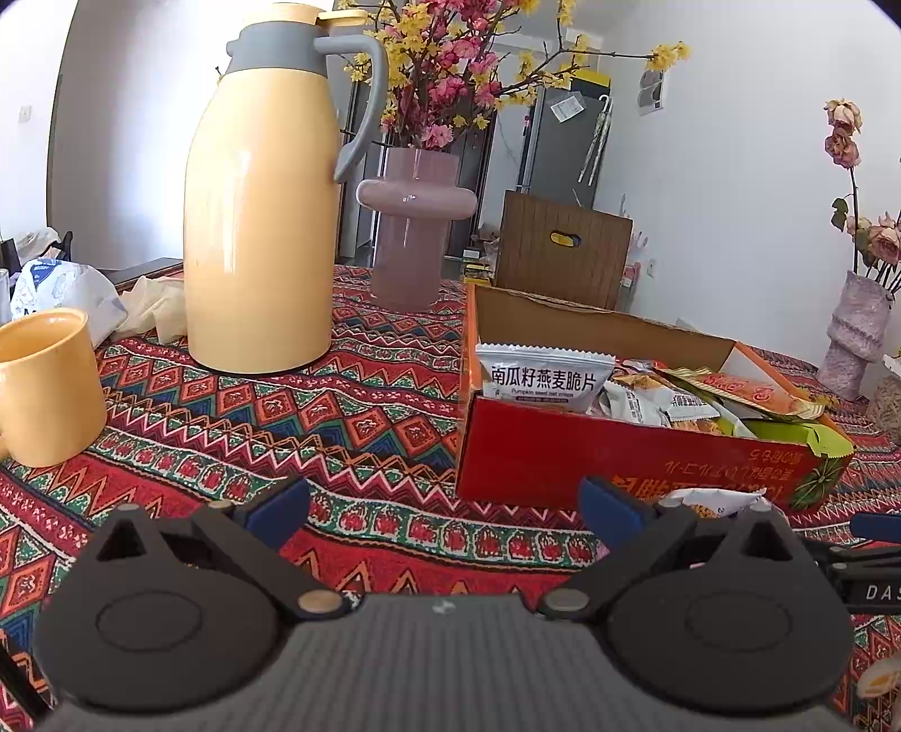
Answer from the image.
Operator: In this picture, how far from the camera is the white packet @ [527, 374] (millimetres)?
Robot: I'd estimate 193 millimetres.
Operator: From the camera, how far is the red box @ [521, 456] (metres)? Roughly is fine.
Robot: 0.21 metres or so.
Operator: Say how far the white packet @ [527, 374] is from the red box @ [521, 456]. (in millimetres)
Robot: Around 48 millimetres, point to point.
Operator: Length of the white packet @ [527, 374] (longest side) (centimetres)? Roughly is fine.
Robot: close to 6 centimetres
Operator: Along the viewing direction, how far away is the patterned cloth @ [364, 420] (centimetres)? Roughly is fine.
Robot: It's 29 centimetres away.
